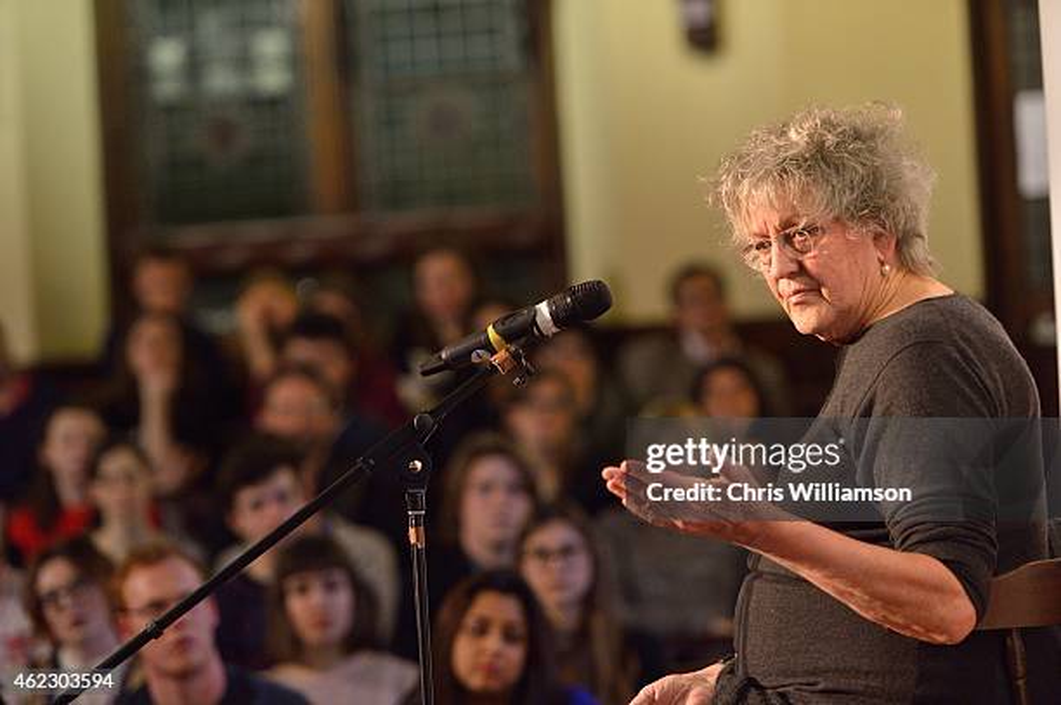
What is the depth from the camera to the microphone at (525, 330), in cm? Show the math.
Edge pixels: (419, 369), (612, 299)
True span parallel to the image plane ≈ 24.6 cm
Span in the image = √((612 − 419)² + (369 − 299)²) = 205 px
Focal length ≈ 3710 px
Distance from the camera = focal length × true span ÷ span in the image = 3710 × 24.6 ÷ 205 = 445.2 cm
